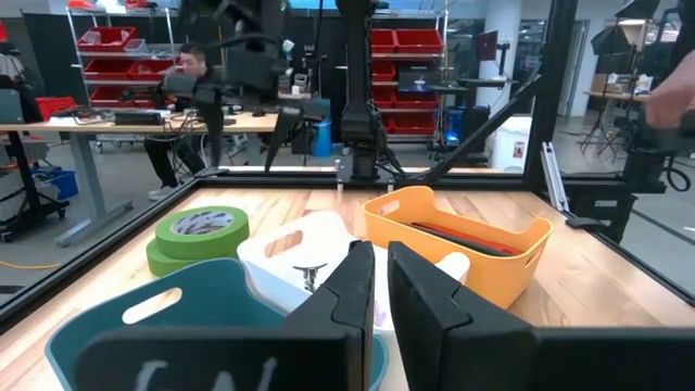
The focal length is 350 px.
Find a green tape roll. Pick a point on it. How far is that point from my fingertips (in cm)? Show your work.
Where the fingertips would meet: pixel (383, 260), depth ≈ 11.0 cm
Green tape roll: pixel (201, 234), depth ≈ 44.9 cm
Ahead = object depth - fingertip depth = 44.9 - 11.0 = 33.9 cm
Right of the fingertips ≈ -20.1 cm
Down from the fingertips ≈ 2.6 cm
Total distance = sqrt(ahead^2 + right^2 + down^2) = sqrt(33.9^2 + (-20.1)^2 + 2.6^2) = 39.5 cm
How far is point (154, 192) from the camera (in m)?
3.158
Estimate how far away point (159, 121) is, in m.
2.060
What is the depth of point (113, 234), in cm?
52.5
